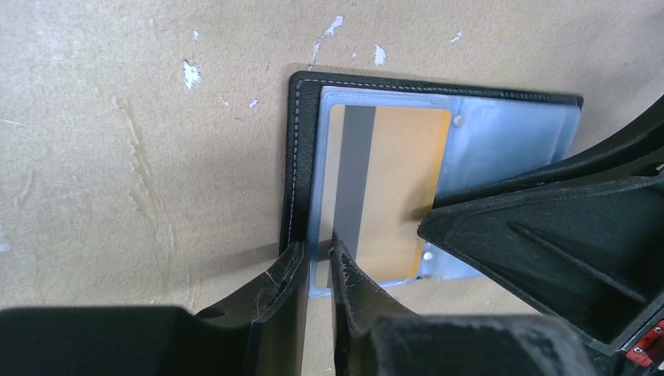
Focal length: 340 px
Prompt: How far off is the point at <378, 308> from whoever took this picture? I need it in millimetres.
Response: 77 millimetres

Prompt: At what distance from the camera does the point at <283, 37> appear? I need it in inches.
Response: 4.7 inches

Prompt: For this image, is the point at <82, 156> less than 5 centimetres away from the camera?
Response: no

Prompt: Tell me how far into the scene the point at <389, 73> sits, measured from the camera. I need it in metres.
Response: 0.138 metres

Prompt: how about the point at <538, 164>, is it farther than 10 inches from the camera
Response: no

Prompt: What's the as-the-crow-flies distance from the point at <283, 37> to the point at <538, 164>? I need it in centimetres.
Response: 14.6 centimetres

